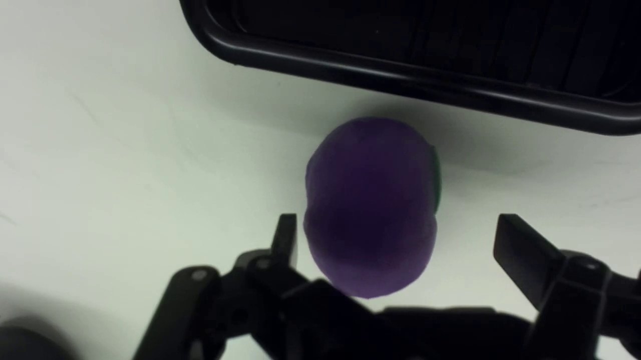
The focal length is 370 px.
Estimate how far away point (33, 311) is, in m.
0.268
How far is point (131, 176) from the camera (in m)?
0.235
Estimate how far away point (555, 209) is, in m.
0.196
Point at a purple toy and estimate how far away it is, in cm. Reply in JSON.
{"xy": [372, 176], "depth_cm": 14.6}
